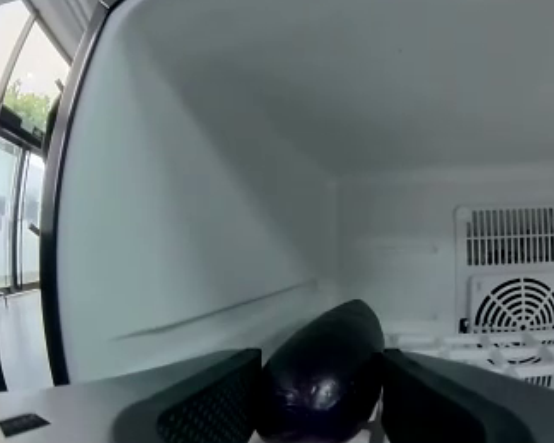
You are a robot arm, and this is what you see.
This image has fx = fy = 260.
Input: Between the fridge at <199, 197> and the fan grille at <515, 298>, what's the distance? (Unit: cm) Tell me briefly.
Output: 23.5 centimetres or so.
Input: depth of the fan grille at <515, 298>
(Unit: cm) Tell me briefly.
Output: Its depth is about 14.9 centimetres.
Input: More than 9 centimetres between the camera and the spot at <426, 221>? Return a boolean.
Output: true
Input: Which has more distance from the camera: the fridge at <199, 197> or the spot at <125, 366>? Tell me briefly.
Output: Farther: the fridge at <199, 197>
Input: Please compute the straight-line distance between the spot at <147, 50> and the spot at <125, 366>. (Unit: cm) Tell me briefly.
Output: The distance is about 10.5 centimetres.
